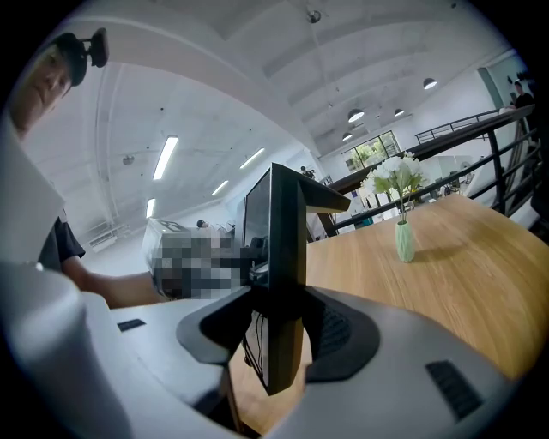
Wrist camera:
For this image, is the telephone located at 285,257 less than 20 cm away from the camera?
Yes.
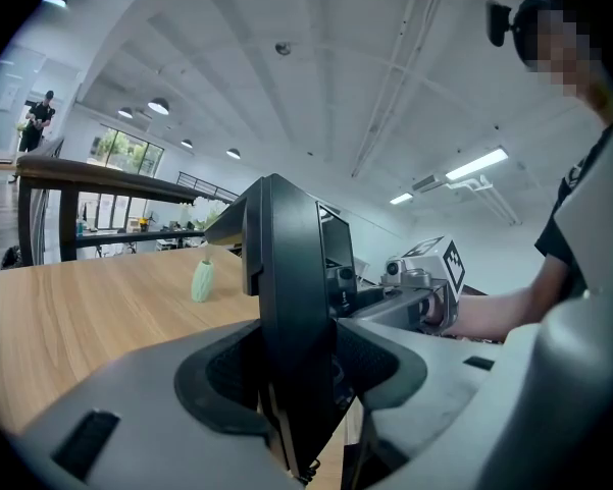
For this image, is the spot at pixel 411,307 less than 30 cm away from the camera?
Yes.
